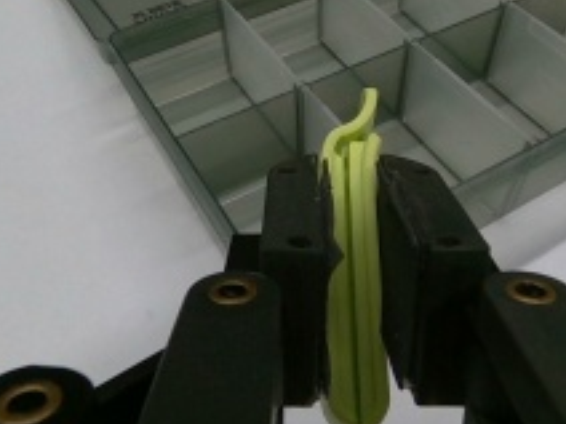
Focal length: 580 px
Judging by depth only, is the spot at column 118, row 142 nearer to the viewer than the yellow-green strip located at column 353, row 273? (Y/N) N
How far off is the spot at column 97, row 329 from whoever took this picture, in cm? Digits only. 19.4
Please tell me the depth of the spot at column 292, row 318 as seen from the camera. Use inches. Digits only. 3.1
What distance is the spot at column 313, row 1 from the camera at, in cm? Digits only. 26.0
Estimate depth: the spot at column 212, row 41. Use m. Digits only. 0.249
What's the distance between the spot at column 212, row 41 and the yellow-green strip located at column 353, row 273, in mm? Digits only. 180
